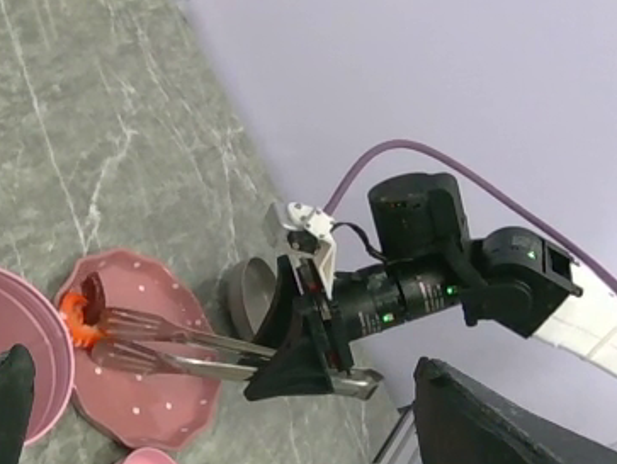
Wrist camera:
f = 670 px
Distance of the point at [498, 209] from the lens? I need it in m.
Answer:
The depth is 0.922 metres.
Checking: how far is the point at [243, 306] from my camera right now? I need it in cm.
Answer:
That's 73.4 centimetres.
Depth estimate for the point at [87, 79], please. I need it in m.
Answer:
The camera is 0.739 metres from the point at [87, 79].
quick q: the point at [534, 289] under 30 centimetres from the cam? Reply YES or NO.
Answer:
NO
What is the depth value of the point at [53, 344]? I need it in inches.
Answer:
Maybe 14.8 inches.
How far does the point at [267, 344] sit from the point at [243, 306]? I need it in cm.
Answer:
Roughly 13.3 centimetres in a straight line.
